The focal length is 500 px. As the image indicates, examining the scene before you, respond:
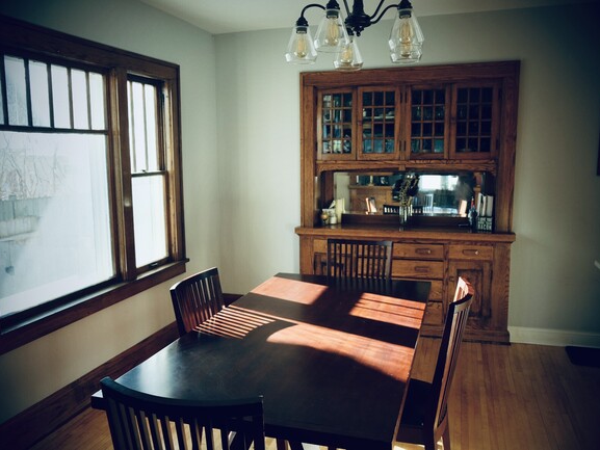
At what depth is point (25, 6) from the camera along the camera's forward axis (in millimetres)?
2726

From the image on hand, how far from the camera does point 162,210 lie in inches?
166

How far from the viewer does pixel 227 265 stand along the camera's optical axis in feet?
16.5

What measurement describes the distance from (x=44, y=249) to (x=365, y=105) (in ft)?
9.20

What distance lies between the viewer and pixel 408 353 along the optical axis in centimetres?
203

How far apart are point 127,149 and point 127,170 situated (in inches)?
6.0

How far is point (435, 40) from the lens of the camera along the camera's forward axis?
13.8ft

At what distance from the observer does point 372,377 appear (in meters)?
1.83

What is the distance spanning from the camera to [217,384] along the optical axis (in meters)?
1.80

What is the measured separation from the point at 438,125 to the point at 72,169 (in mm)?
2893

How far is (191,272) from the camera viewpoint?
4589 mm

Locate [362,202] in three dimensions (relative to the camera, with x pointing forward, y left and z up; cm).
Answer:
(491, -61, 22)

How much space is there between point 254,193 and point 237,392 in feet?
10.7

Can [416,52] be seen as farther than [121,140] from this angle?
No

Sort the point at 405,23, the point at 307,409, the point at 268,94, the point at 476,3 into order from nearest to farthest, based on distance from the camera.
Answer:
the point at 307,409 → the point at 405,23 → the point at 476,3 → the point at 268,94

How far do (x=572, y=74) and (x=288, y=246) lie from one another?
9.21 ft

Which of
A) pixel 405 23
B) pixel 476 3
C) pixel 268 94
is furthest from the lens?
pixel 268 94

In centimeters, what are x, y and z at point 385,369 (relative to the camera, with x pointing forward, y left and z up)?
(189, -32, -54)

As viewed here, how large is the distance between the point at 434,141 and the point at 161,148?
2.29 metres

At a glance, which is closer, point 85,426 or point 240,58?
point 85,426

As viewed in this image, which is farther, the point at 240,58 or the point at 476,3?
the point at 240,58

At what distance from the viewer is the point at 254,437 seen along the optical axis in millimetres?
1338

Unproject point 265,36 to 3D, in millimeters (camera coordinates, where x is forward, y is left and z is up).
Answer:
(4647, 316, 1737)
